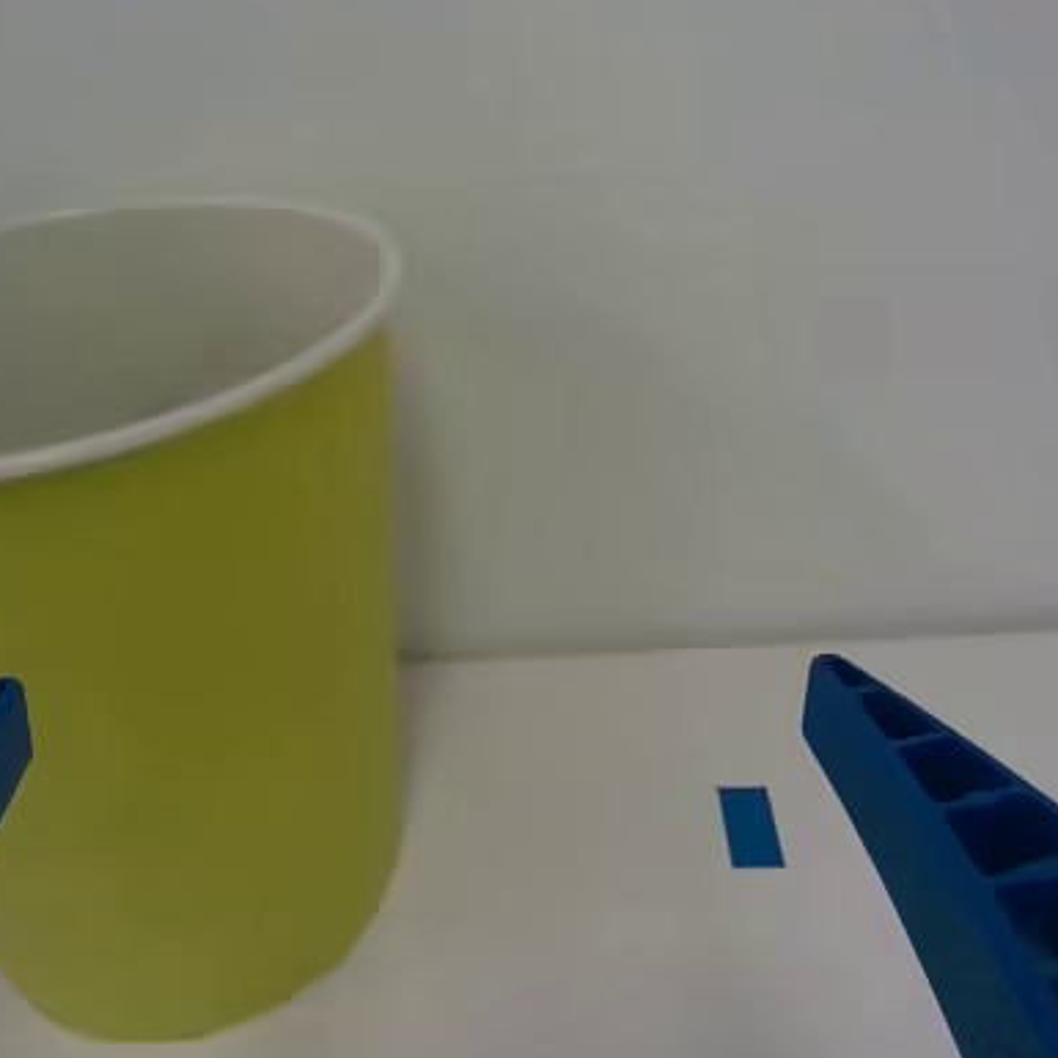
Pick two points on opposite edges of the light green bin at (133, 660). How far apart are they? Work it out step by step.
True span: about 28.1 cm
Edge pixels: (81, 213), (85, 1035)
Span in pixels = sqrt((85 - 81)^2 + (1035 - 213)^2) = 822 px
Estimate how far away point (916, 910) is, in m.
0.111
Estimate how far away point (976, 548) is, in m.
0.465
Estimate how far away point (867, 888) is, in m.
0.369
